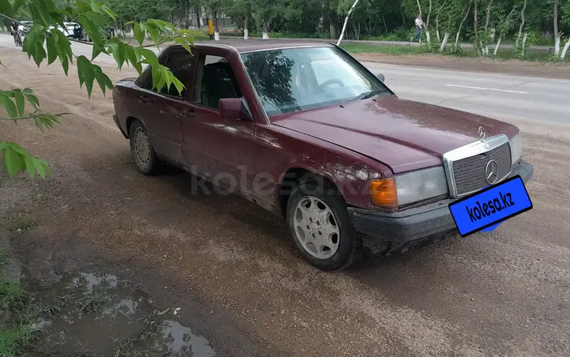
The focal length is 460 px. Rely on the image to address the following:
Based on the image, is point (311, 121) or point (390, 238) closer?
point (390, 238)

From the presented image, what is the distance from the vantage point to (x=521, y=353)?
2.76m

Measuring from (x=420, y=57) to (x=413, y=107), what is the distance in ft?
71.6

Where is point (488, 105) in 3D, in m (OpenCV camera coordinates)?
(4.54, -1.63, 10.39)

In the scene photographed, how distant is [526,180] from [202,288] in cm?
276

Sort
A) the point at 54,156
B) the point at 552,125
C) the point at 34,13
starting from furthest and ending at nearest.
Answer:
the point at 552,125 → the point at 54,156 → the point at 34,13

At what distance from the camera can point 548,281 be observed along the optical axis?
3469 mm

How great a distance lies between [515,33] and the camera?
2372 cm

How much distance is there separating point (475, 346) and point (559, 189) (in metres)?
3.27

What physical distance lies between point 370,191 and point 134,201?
3.17m

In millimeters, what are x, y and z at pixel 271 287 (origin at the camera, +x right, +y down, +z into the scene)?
(-102, 832, 3525)

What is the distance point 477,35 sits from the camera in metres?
22.5

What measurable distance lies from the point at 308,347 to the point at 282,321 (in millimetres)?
319

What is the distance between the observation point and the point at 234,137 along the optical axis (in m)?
4.18

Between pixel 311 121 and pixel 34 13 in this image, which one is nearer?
pixel 34 13

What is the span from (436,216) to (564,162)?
4.16 meters

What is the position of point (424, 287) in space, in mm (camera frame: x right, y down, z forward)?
(1043, 815, 3473)

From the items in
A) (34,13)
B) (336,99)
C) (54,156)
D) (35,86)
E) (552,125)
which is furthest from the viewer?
(35,86)

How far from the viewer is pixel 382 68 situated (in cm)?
1943

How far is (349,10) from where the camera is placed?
29.2 m

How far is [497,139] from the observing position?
3615 mm

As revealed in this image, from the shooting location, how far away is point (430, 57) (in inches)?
948

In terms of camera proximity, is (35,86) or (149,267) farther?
(35,86)
